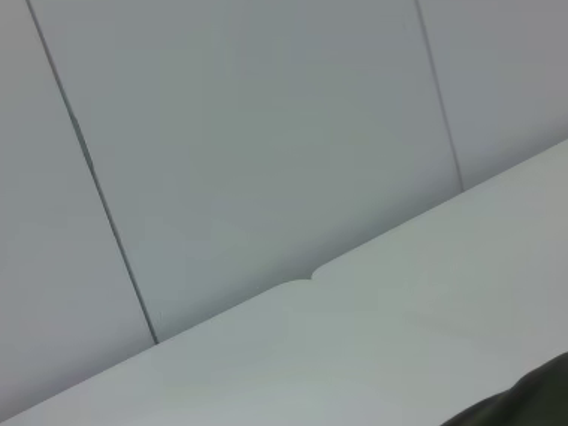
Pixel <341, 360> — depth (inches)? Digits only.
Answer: 27.8
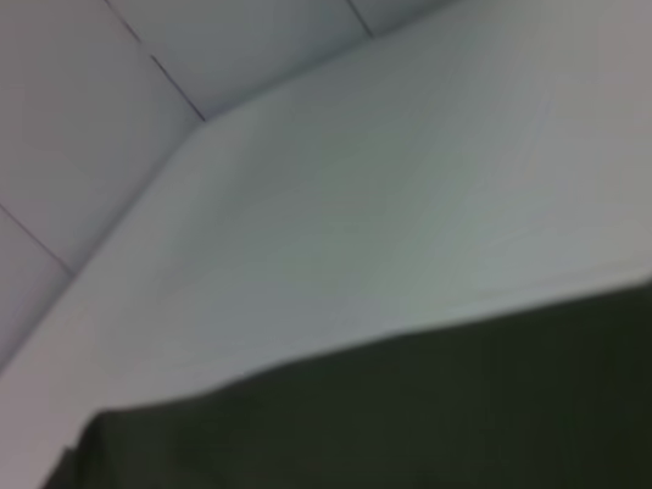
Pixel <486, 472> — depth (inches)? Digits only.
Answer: 14.3
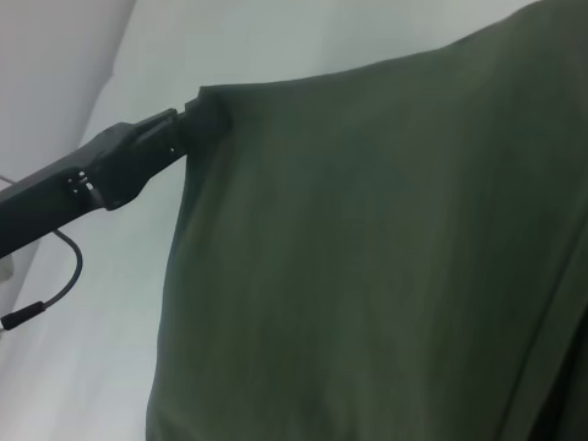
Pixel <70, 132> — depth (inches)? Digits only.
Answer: 34.7
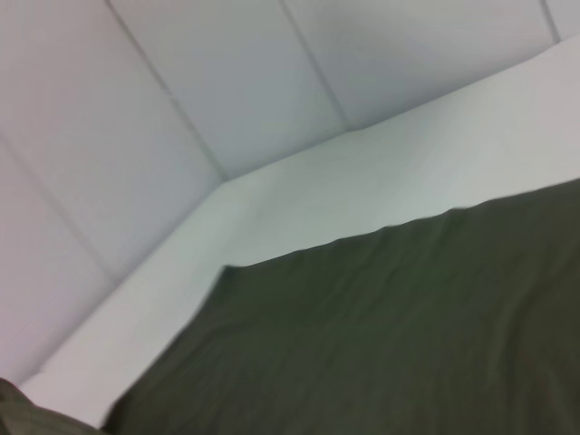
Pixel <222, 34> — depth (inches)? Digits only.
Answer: 43.4
